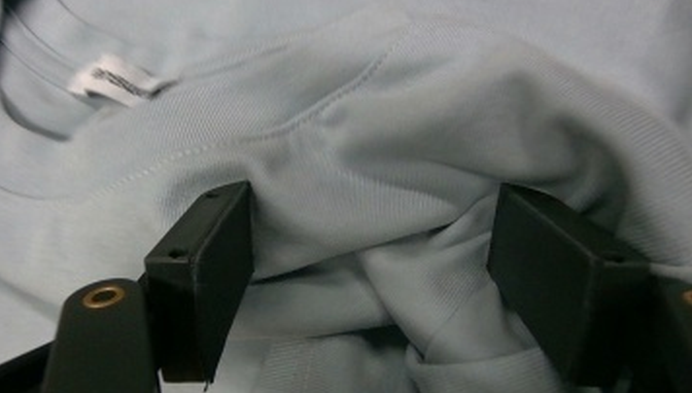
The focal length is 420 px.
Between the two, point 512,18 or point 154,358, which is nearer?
point 154,358

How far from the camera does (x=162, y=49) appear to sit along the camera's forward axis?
146 mm

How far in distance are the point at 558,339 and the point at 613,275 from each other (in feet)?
0.05

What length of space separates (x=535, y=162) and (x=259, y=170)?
0.184ft

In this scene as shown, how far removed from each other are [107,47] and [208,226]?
0.11m

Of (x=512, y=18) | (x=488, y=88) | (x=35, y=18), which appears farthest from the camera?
(x=35, y=18)

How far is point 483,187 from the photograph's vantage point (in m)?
0.09

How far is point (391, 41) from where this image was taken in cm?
8.7

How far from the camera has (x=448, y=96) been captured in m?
0.08

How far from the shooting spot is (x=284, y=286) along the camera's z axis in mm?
96

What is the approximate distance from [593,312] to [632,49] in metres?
0.06

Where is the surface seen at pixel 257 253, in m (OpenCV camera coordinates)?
(-0.020, 0.013, 0.095)

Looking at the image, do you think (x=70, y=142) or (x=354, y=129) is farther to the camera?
(x=70, y=142)

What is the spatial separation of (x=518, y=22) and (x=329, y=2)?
0.06 meters

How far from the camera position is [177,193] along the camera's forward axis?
9.1 centimetres

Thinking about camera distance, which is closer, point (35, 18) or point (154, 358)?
point (154, 358)

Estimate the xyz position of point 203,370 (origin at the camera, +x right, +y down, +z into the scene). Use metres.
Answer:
(-0.024, 0.029, 0.069)

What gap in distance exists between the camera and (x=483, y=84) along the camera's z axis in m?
0.08

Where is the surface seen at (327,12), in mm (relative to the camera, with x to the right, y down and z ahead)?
(-6, -60, 137)

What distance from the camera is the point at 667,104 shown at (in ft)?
0.33

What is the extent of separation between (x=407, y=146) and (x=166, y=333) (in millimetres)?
56

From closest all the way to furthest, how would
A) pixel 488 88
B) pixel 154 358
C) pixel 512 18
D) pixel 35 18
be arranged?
pixel 154 358 → pixel 488 88 → pixel 512 18 → pixel 35 18

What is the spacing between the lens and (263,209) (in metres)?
0.09
